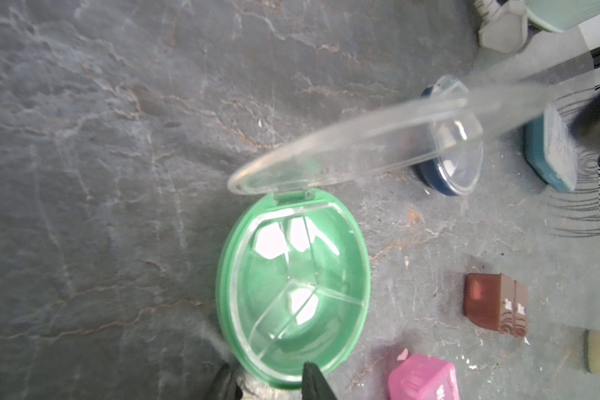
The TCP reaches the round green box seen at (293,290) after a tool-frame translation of 11 mm to the right, 16 mm up and 24 mm forward.
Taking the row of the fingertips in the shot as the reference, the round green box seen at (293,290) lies above it.
